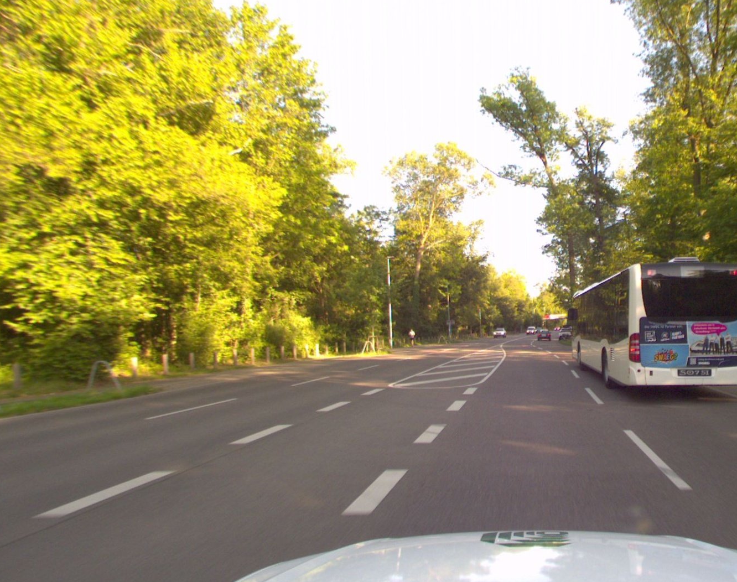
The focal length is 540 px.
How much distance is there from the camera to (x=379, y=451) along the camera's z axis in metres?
7.22

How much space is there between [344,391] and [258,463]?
8.23 m

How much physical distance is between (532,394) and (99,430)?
8545 millimetres

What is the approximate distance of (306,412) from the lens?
11.3m

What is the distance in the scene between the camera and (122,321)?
2019cm

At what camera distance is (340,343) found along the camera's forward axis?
42842mm

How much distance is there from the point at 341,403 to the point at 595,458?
7523 mm

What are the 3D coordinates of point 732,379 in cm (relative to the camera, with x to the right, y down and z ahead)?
(669, 160, 854)

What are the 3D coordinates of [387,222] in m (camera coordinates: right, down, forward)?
(2.95, -8.60, 71.74)

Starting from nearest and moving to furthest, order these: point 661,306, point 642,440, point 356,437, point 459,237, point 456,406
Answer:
1. point 642,440
2. point 356,437
3. point 661,306
4. point 456,406
5. point 459,237

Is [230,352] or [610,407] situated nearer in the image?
[610,407]

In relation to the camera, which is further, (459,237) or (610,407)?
(459,237)

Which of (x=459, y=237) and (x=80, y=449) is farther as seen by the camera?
(x=459, y=237)

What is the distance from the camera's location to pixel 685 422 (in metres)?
7.75

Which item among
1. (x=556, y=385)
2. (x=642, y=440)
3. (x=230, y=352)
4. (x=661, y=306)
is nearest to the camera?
(x=642, y=440)

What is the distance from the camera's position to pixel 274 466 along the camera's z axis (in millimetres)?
6798

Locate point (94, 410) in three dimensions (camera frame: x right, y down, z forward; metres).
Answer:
(-5.81, 2.69, 13.98)

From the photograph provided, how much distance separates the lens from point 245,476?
6453 mm

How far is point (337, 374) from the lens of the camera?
21770 millimetres

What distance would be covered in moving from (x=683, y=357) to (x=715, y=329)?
0.81 meters

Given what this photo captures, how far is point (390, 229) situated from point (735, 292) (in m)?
63.3

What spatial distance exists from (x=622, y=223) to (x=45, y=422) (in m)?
39.0

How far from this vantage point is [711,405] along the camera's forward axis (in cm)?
926
